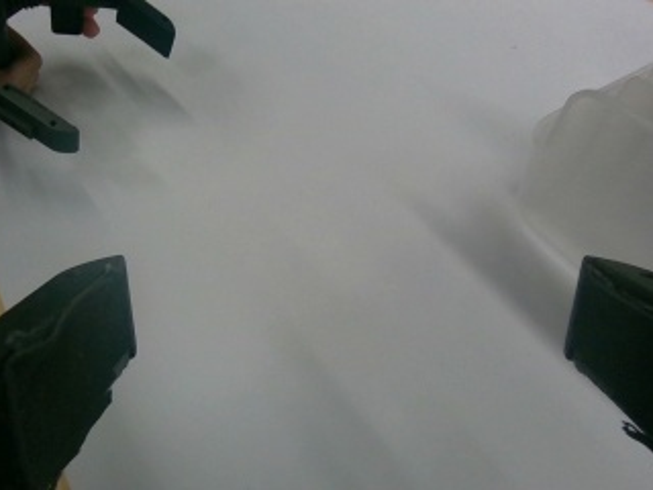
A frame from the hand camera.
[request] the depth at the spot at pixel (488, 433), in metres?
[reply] 0.186 metres
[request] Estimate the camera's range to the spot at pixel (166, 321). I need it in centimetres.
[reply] 21.4 centimetres
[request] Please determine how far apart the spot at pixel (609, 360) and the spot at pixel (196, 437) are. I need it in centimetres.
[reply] 16.0 centimetres
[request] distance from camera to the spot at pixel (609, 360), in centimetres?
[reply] 7.9 centimetres
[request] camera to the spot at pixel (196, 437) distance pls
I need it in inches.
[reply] 7.3 inches
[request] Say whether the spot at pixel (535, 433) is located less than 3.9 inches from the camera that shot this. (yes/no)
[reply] no
